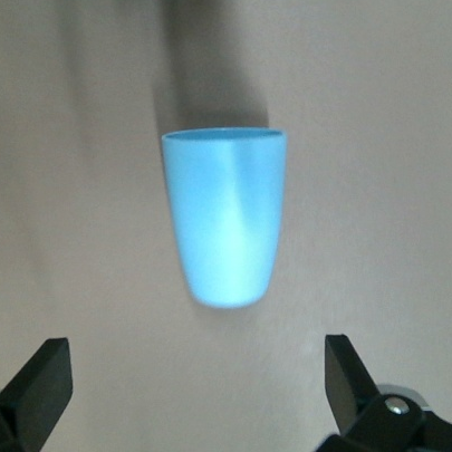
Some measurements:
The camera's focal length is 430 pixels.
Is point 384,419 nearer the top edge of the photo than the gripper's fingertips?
No.
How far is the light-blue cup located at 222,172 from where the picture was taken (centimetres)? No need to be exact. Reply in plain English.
The depth is 23 centimetres.
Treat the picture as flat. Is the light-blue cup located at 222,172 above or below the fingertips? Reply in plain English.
In the picture, the light-blue cup located at 222,172 is above the fingertips.
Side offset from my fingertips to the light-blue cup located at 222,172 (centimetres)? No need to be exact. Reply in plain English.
1 centimetre to the right, approximately.
